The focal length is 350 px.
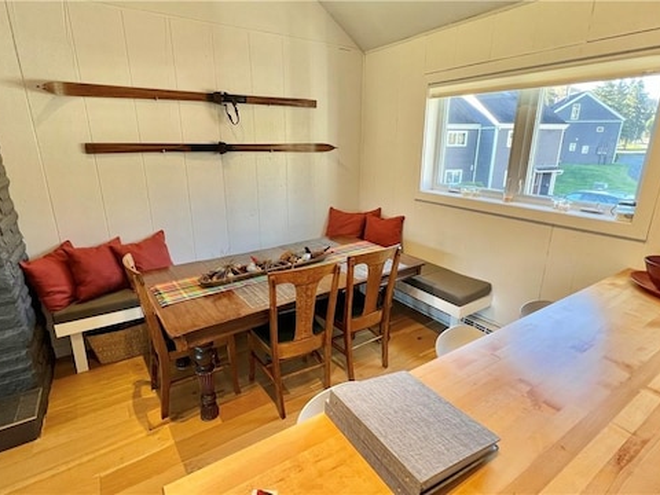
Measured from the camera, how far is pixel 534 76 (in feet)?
7.04

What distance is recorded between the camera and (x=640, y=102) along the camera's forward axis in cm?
181

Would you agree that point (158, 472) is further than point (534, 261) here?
No

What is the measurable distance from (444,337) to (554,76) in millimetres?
1682

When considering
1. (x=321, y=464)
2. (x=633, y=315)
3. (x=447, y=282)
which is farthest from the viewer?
(x=447, y=282)

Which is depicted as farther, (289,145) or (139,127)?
(289,145)

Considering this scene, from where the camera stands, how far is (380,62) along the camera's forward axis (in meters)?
3.17

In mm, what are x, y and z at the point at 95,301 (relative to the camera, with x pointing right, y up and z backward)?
(-1498, -348, -2277)

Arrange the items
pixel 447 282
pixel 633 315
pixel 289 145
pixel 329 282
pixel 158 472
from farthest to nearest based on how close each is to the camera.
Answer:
pixel 289 145, pixel 447 282, pixel 329 282, pixel 158 472, pixel 633 315

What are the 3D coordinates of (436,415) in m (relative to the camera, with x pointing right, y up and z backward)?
(0.23, -0.37, -0.77)

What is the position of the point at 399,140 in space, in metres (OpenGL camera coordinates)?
(0.62, 0.94, -3.12)

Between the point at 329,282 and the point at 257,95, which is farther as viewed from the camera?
the point at 257,95

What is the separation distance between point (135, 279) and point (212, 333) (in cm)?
45

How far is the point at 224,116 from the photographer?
275cm

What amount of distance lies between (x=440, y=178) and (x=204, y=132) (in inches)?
76.2

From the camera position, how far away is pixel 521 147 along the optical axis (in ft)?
7.74

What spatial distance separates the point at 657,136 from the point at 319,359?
2.20 meters

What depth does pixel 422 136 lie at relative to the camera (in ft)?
9.49

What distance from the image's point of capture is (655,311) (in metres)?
1.38

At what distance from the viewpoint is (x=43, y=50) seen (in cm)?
211

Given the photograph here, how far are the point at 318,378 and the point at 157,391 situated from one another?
100 cm

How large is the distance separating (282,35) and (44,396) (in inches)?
117

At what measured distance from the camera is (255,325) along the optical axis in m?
1.87
